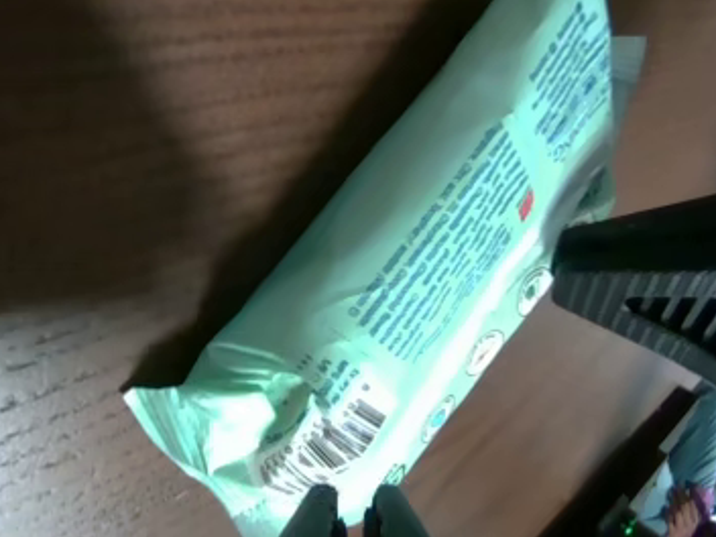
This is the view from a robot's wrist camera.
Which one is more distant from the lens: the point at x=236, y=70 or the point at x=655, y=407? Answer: the point at x=655, y=407
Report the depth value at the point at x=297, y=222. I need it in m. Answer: approx. 0.118 m
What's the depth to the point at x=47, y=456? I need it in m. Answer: approx. 0.098 m
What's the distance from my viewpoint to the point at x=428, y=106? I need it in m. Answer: approx. 0.115 m
